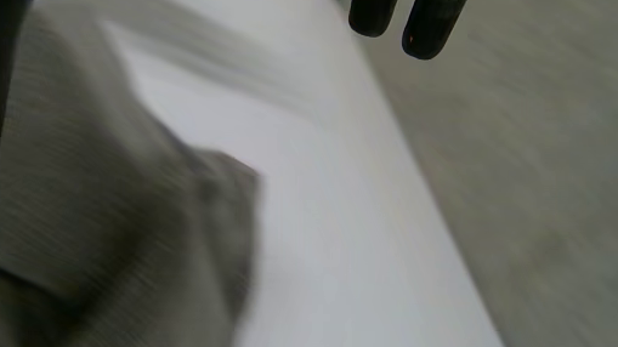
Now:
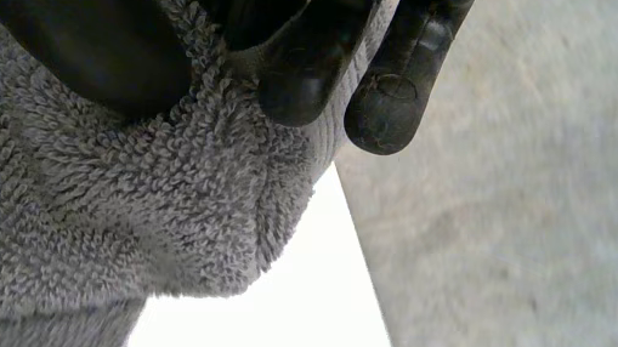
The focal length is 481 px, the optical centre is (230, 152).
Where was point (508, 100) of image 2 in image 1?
[601, 108]
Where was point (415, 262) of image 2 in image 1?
[527, 281]
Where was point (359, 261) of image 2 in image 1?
[468, 284]
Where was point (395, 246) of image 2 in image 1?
[503, 267]
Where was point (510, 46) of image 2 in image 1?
[595, 54]
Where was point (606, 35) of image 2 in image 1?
out of view
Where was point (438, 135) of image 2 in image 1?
[532, 152]
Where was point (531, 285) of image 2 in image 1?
out of view
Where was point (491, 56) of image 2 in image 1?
[576, 67]
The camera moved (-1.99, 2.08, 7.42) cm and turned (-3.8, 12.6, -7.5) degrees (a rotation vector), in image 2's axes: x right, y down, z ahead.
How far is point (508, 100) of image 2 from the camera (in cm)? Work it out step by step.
In image 1: (601, 108)
Lens distortion: too large to triangulate
Depth ~ 58.7 cm
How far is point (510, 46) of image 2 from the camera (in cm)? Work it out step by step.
In image 1: (595, 54)
Lens distortion: too large to triangulate
Depth ~ 60.0 cm
